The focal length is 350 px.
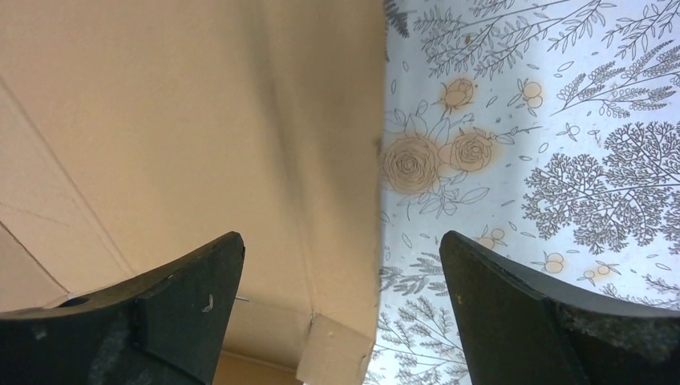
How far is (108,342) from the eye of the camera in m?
0.07

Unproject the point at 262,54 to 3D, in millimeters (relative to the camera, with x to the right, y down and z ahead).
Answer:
(-52, -92, 223)

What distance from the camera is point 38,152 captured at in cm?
27.9

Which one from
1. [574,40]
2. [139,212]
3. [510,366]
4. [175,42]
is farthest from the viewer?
[139,212]

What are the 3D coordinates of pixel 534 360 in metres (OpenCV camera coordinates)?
(0.043, 0.037, 0.077)

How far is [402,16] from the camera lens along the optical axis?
22.5cm

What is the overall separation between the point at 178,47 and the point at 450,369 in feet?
1.02

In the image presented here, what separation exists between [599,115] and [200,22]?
0.26 metres

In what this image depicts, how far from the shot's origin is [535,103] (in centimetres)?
21.8

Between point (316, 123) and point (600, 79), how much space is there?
0.18 m

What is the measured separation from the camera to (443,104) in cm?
23.2

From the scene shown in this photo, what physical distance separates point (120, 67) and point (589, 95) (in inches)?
12.21

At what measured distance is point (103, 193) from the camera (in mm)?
294

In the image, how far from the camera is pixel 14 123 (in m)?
0.27

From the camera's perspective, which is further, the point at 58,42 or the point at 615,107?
the point at 58,42

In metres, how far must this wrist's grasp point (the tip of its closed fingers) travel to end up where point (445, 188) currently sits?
0.12

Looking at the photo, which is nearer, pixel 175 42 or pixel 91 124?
pixel 175 42

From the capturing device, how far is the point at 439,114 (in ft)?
0.77

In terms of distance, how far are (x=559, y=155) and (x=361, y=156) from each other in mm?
130

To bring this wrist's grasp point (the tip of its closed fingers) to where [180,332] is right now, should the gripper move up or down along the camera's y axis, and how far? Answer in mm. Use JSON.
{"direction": "down", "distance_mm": 18}

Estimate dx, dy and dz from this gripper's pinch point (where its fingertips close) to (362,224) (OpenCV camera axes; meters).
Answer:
(0.015, 0.003, 0.116)

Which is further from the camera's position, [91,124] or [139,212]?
[139,212]

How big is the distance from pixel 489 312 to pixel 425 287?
0.17m

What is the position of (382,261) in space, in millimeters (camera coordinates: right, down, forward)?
(31, 51, 269)

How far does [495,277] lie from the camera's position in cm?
9.6

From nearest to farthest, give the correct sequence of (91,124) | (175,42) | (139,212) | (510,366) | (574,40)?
(510,366) < (574,40) < (175,42) < (91,124) < (139,212)

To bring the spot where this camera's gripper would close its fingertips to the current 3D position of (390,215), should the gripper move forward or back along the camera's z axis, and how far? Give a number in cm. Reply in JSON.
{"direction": "forward", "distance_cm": 11.0}
